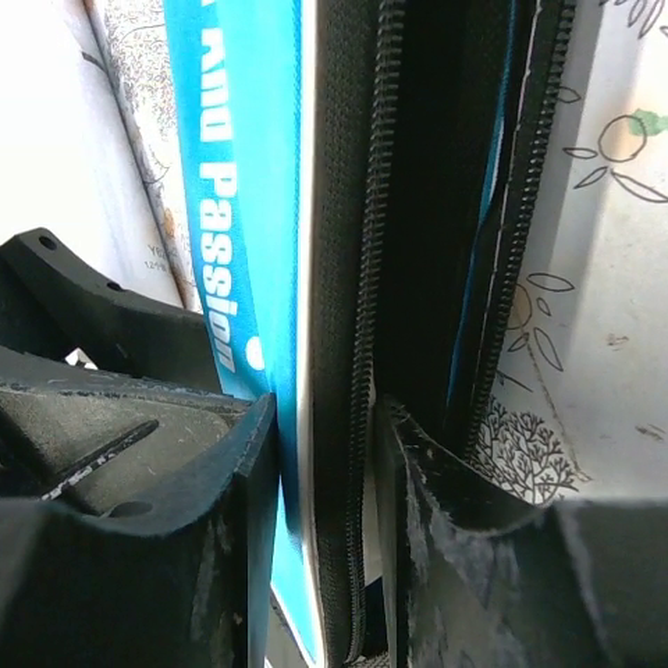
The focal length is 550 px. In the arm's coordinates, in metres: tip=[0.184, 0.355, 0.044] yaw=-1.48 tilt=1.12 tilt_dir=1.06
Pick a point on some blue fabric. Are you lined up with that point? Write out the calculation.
Blue fabric: at (234, 49)
Going straight down, the gripper lands at: (409, 388)
Error right in the image ≈ -0.006 m
Error up in the image ≈ 0.088 m
Image right, in the arm's axes = (cos(yaw), sin(yaw)) = (cos(-1.48), sin(-1.48)) = (0.091, -0.996)
Image up, in the arm's axes = (-sin(yaw), cos(yaw)) = (0.996, 0.091)
Move = error right * image right + error up * image up = -0.006 * (0.091, -0.996) + 0.088 * (0.996, 0.091) = (0.087, 0.014) m
New position = tip + move = (0.184, 0.355) + (0.087, 0.014) = (0.271, 0.369) m
Length of the move = sqrt(0.087^2 + 0.014^2) = 0.088 m
Lined up (within 0.02 m)? 0.088 >= 0.02, so no
